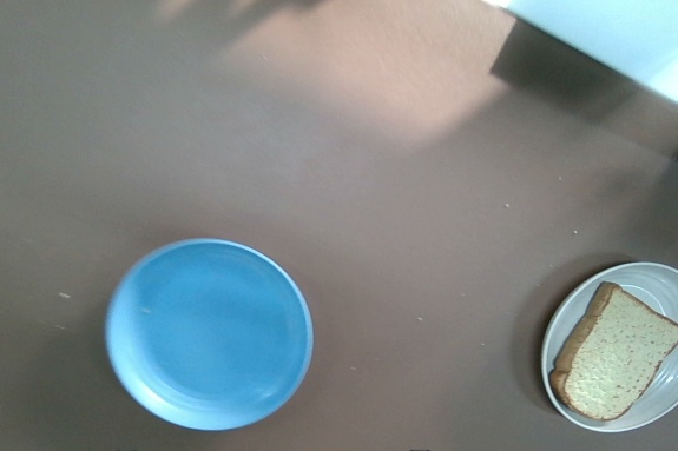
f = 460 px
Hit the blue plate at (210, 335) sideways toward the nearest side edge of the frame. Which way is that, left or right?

left

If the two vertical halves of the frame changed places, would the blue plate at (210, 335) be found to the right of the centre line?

yes

